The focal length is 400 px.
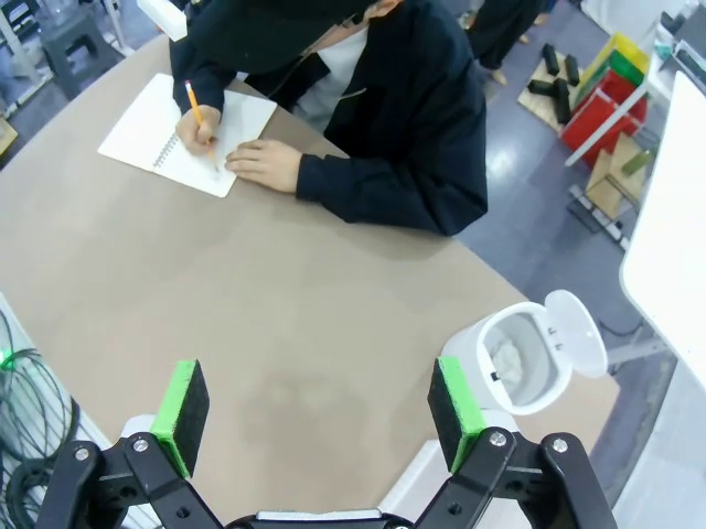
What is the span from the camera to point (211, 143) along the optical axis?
0.611 metres

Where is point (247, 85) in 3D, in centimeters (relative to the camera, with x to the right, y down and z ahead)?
(-20.1, -36.1, 69.2)

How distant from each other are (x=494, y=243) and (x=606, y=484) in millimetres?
1255

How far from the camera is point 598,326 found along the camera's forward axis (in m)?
1.617

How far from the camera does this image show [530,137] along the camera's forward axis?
1.899 m

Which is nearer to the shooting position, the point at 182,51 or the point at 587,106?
the point at 182,51

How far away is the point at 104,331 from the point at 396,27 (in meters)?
0.632

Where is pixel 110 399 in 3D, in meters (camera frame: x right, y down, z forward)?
(-0.356, 0.184, 0.497)

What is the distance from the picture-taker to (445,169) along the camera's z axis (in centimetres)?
57.4

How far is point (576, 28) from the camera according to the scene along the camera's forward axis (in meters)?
2.418

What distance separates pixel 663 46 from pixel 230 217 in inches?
76.57

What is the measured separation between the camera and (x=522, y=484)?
0.089 m

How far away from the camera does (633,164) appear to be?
142.7cm

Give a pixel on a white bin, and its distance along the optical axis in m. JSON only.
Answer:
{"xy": [528, 358], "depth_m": 0.550}

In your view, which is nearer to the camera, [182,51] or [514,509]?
[514,509]

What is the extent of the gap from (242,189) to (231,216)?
5.1 centimetres

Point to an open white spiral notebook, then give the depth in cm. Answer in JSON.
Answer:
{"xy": [145, 133], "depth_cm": 63.0}

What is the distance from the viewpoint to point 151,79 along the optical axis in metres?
0.670

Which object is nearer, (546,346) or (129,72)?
(546,346)
